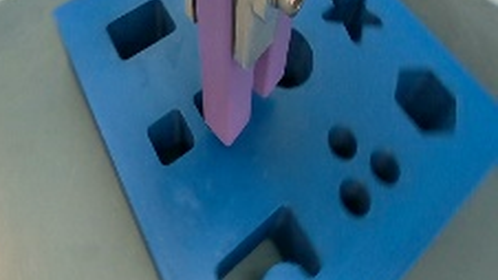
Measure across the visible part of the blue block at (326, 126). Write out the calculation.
Real size: about 23.4 cm
Edges: (134, 209), (462, 68)
Apparent size = sqrt((462 - 134)^2 + (209 - 68)^2) = 357 px
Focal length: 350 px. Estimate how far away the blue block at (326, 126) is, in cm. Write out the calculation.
Depth = focal length * real size / apparent size = 350 * 23.4 / 357 = 22.9 cm
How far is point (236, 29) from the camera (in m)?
0.14
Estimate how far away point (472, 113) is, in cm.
22.6
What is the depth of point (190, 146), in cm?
21.8
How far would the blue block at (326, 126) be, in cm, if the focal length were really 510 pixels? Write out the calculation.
Depth = focal length * real size / apparent size = 510 * 23.4 / 357 = 33.4 cm
